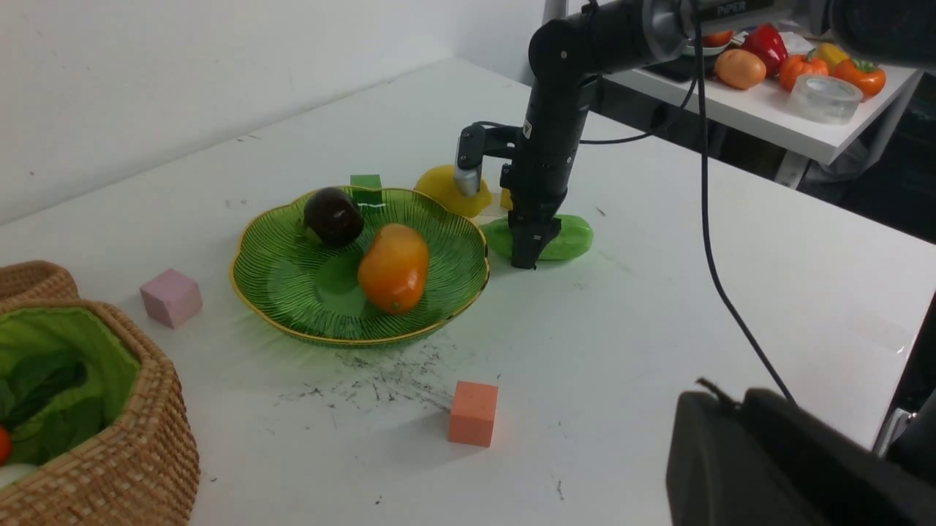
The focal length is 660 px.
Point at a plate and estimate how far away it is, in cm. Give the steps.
Pixel: (294, 276)
Edge pixels: (233, 260), (489, 273)
Apparent span = √((489 − 233)² + (273 − 260)²) = 256 px
Actual span ≈ 24.1 cm
Depth = focal length × actual span / apparent span = 660 × 24.1 / 256 = 62.1 cm
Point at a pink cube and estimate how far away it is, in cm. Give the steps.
Pixel: (170, 293)
Edge pixels: (148, 314), (196, 283)
Apparent span = √((196 − 148)² + (314 − 283)²) = 57 px
Actual span ≈ 5.0 cm
Depth = focal length × actual span / apparent span = 660 × 5.0 / 57 = 57.9 cm
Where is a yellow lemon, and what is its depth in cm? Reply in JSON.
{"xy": [436, 183], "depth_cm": 72.6}
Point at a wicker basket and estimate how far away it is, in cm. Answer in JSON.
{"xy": [121, 481], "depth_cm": 38.1}
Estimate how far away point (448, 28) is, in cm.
108.2
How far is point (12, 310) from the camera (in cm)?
43.7
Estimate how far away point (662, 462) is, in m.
0.53
